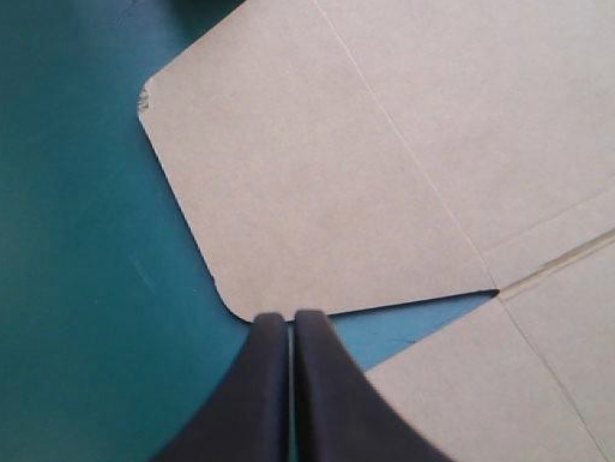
How far is pixel <120, 60> from where the picture was taken? Tell me briefly.
Approximately 271 mm.
Pixel <469, 184> closer than 400 mm to the lens? (yes/no)
Yes.
Who's farther from the camera here, pixel <0, 192> or pixel <380, 436>? Tell me briefly.
Pixel <0, 192>, I'd say.
I'm wondering how far pixel <112, 37> is from pixel <453, 264>. Tell me briefly.
Looks like 187 mm.
